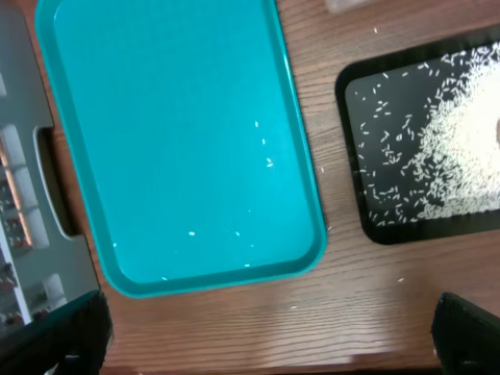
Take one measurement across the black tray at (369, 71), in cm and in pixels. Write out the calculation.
Actual span ≈ 20.3 cm
Edges: (468, 34), (498, 227)
Apparent span = √((498 - 468)² + (227 - 34)²) = 195 px
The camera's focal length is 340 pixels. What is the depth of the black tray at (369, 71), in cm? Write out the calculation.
Depth = focal length × actual span / apparent span = 340 × 20.3 / 195 = 35.4 cm
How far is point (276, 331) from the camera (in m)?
0.43
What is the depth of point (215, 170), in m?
0.42
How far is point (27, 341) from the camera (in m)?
0.07
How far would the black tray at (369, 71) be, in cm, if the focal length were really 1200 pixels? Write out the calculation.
Depth = focal length × actual span / apparent span = 1200 × 20.3 / 195 = 124.9 cm
